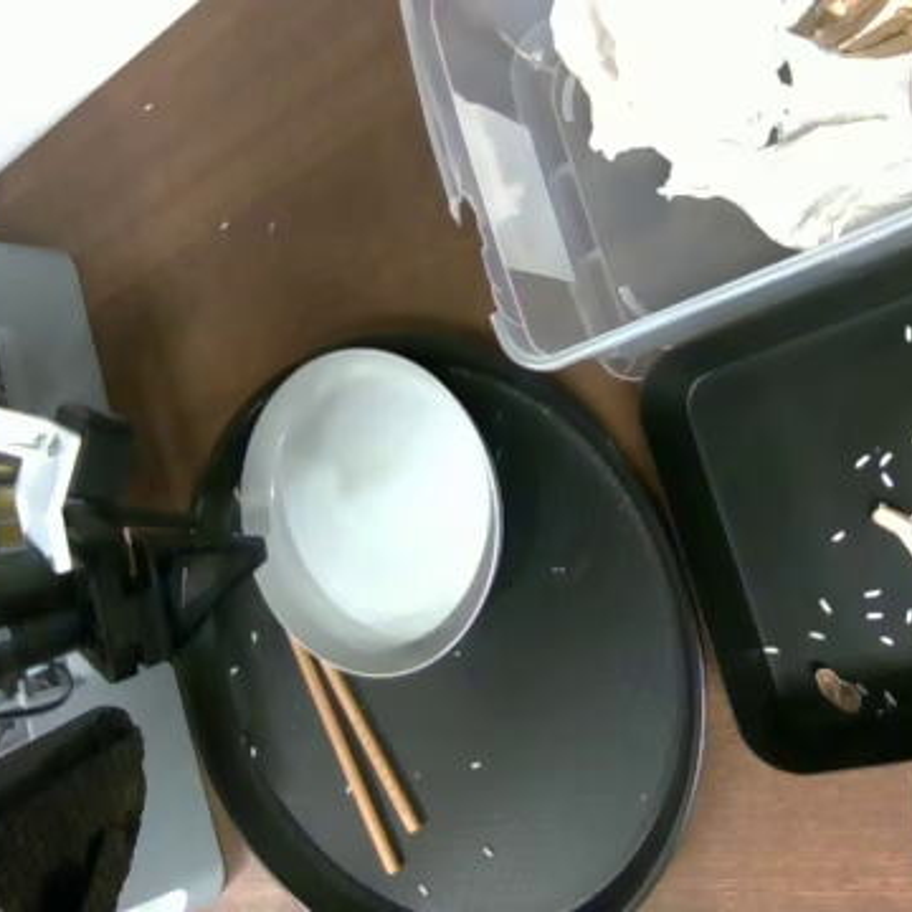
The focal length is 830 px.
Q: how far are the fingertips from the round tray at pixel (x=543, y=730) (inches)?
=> ~14.2 in
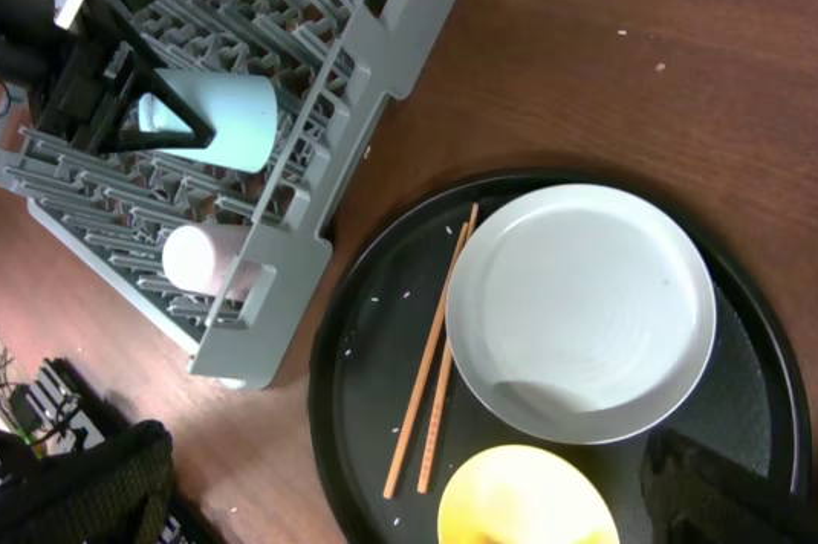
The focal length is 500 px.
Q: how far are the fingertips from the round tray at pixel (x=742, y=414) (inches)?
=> ~12.4 in
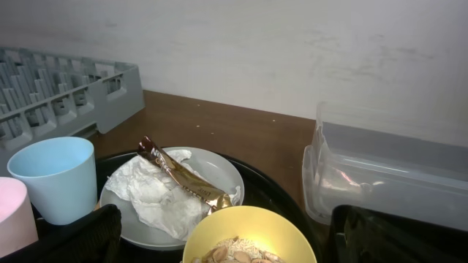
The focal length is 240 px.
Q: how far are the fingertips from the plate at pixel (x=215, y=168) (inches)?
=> ~11.4 in
